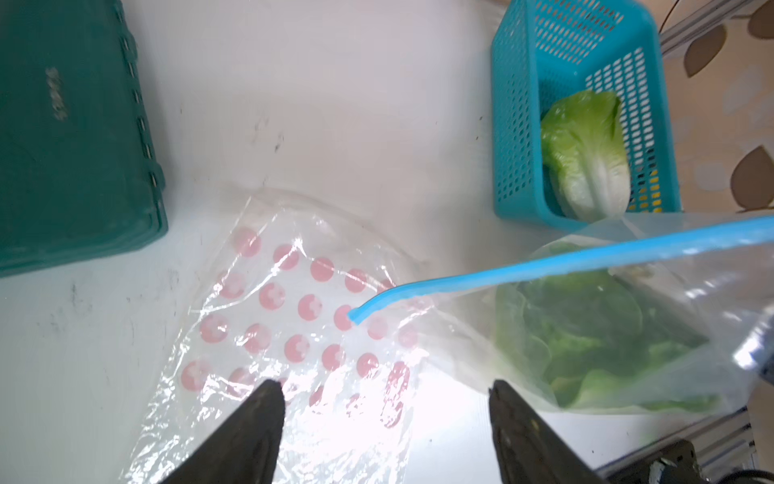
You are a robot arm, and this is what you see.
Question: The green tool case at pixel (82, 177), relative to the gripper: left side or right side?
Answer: Left

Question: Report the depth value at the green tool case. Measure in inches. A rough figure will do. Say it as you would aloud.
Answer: Eight inches

